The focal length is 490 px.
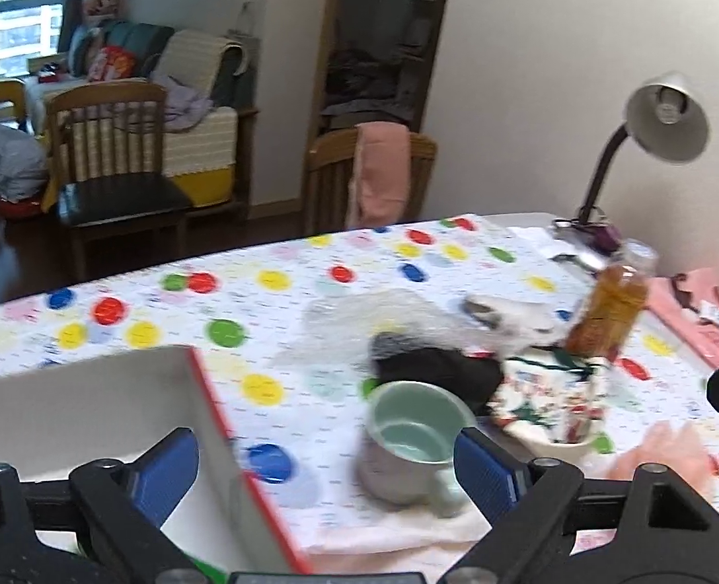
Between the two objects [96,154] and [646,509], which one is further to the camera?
[96,154]

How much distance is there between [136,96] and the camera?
1.551 metres

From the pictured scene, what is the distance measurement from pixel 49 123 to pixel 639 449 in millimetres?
1785

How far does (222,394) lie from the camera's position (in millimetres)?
458

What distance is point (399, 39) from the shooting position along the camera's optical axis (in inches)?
134.98

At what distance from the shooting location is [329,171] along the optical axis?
1217 millimetres

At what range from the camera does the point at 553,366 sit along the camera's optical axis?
0.521m

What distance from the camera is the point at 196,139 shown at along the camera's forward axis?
1844 millimetres

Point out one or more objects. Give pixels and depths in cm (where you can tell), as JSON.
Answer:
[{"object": "mug", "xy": [412, 446]}, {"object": "amber bottle", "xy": [610, 307], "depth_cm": 50.3}, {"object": "box", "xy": [68, 406], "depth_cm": 31.8}, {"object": "desk lamp", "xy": [663, 125], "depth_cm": 64.0}, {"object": "dotted tablecloth", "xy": [266, 287], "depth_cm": 62.0}]

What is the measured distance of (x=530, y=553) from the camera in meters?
0.065

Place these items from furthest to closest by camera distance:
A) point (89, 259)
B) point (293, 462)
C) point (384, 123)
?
point (89, 259)
point (384, 123)
point (293, 462)

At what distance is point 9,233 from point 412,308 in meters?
2.249

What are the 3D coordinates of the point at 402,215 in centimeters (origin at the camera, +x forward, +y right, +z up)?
(142.5, 12.6, 22.1)

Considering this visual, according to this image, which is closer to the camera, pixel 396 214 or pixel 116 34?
pixel 396 214

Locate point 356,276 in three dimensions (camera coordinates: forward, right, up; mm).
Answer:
(678, -4, 21)

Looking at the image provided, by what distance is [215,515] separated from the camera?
0.344 metres

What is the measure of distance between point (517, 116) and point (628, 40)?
36.1 cm

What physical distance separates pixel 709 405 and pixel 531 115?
2.644 feet
